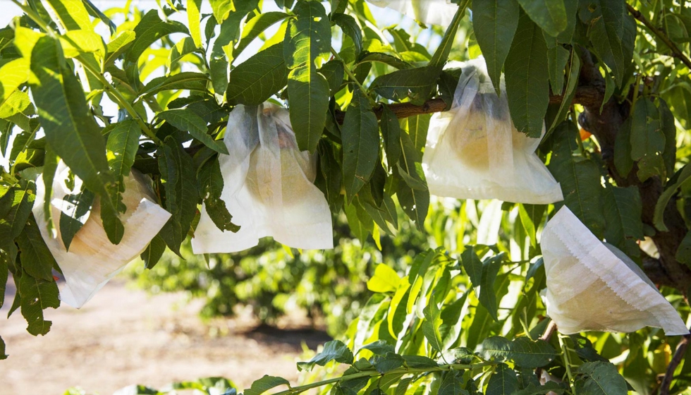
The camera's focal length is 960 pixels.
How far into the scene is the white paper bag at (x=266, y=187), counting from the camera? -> It's roughly 110.4 cm from the lens.
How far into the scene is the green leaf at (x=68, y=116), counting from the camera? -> It's roughly 83.2 cm from the lens.
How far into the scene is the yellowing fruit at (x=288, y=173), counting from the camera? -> It's roughly 109.8 cm from the lens.
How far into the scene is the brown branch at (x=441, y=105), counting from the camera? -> It's roughly 114.9 cm from the lens.
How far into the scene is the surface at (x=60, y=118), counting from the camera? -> It's roughly 83.1 cm from the lens.
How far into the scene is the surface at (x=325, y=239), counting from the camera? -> It's roughly 109.9 cm from the lens.
